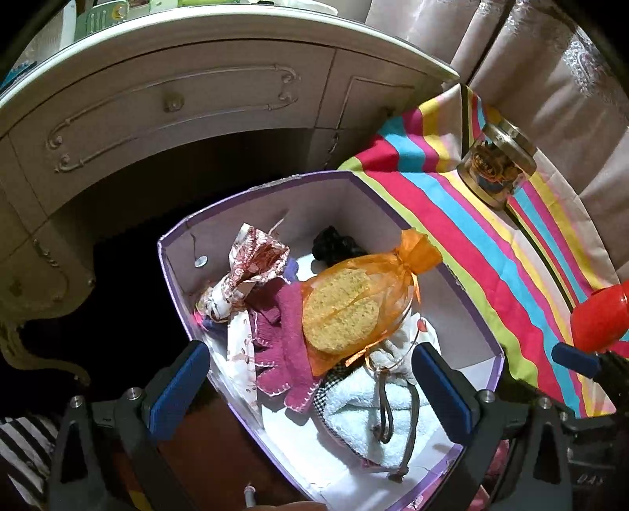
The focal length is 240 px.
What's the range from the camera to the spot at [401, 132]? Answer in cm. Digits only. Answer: 35.0
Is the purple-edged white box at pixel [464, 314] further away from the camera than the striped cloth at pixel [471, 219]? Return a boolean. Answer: false
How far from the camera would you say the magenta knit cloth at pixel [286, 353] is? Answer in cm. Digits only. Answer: 23.3
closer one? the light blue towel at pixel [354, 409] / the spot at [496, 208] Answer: light blue towel at pixel [354, 409]
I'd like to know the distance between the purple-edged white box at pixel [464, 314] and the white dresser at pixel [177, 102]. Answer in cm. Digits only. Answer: 44.3
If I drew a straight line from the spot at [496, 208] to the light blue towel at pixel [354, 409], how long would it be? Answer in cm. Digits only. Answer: 46.7
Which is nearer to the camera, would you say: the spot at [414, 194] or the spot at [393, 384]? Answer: spot at [393, 384]
